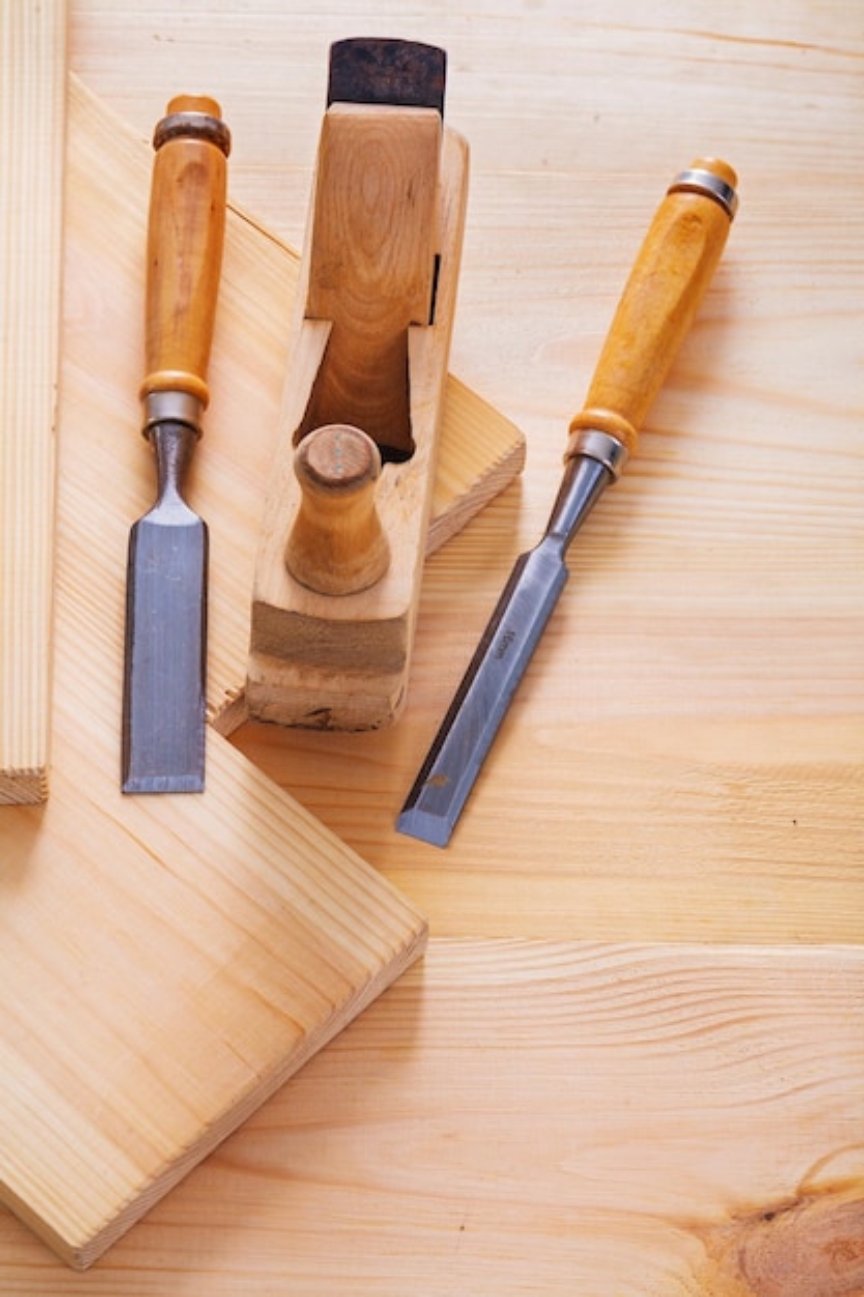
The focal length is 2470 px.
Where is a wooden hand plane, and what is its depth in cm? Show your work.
Position in the image: (359, 394)
Endpoints: (322, 724), (402, 46)
Size in the image = √((402 - 322)² + (724 - 46)²) = 683 px
True size ≈ 25.0 cm
Depth = focal length × true size / size in the image = 2470 × 25.0 / 683 = 90.4 cm
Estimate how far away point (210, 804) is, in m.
0.893
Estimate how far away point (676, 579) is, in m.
0.990
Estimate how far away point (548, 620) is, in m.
0.969
